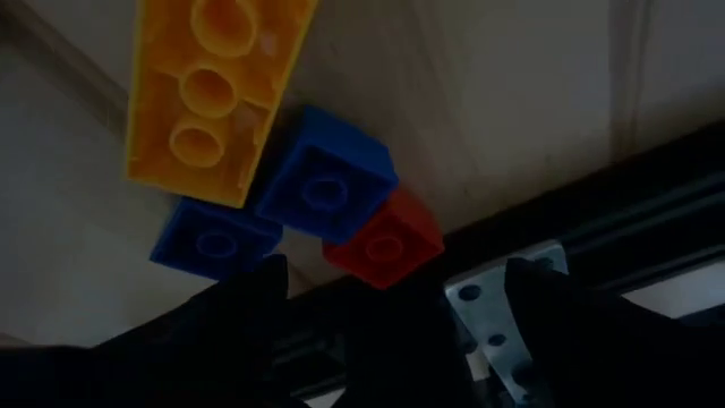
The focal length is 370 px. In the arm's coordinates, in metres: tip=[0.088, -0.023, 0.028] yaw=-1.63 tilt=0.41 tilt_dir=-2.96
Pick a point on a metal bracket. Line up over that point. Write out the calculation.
Metal bracket: at (474, 289)
Going straight down, the gripper lands at: (391, 221)
Gap right in the picture ≈ 0.038 m
Gap up in the picture ≈ -0.047 m
Picture right, in the arm's axes = (cos(yaw), sin(yaw)) = (cos(-1.63), sin(-1.63)) = (-0.059, -0.998)
Picture up, in the arm's axes = (-sin(yaw), cos(yaw)) = (0.998, -0.059)
Move = gap right × picture right + gap up × picture up = 0.038 × (-0.059, -0.998) + (-0.047) × (0.998, -0.059) = (-0.049, -0.035) m
Goal = tip + move = (0.088, -0.023) + (-0.049, -0.035) = (0.039, -0.058) m
Distance to move = √((-0.049)² + (-0.035)²) = 0.060 m
Already lined up (within 0.02 m)? 0.060 ≥ 0.02, so no
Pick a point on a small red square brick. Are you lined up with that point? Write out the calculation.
Small red square brick: at (397, 243)
Going straight down, the gripper lands at: (391, 221)
Gap right in the picture ≈ 0.002 m
Gap up in the picture ≈ -0.011 m
Picture right, in the arm's axes = (cos(yaw), sin(yaw)) = (cos(-1.63), sin(-1.63)) = (-0.059, -0.998)
Picture up, in the arm's axes = (-sin(yaw), cos(yaw)) = (0.998, -0.059)
Move = gap right × picture right + gap up × picture up = 0.002 × (-0.059, -0.998) + (-0.011) × (0.998, -0.059) = (-0.011, -0.001) m
Goal = tip + move = (0.088, -0.023) + (-0.011, -0.001) = (0.077, -0.024) m
Distance to move = √((-0.011)² + (-0.001)²) = 0.011 m
Lined up (within 0.02 m)? 0.011 < 0.02, so yes
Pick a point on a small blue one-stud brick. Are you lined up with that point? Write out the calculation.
Small blue one-stud brick: at (333, 180)
Going straight down, the gripper lands at: (391, 221)
Gap right in the picture ≈ -0.018 m
Gap up in the picture ≈ 0.019 m
Picture right, in the arm's axes = (cos(yaw), sin(yaw)) = (cos(-1.63), sin(-1.63)) = (-0.059, -0.998)
Picture up, in the arm's axes = (-sin(yaw), cos(yaw)) = (0.998, -0.059)
Move = gap right × picture right + gap up × picture up = -0.018 × (-0.059, -0.998) + 0.019 × (0.998, -0.059) = (0.020, 0.017) m
Goal = tip + move = (0.088, -0.023) + (0.020, 0.017) = (0.108, -0.006) m
Distance to move = √(0.020² + 0.017²) = 0.026 m
Lined up (within 0.02 m)? 0.026 ≥ 0.02, so no
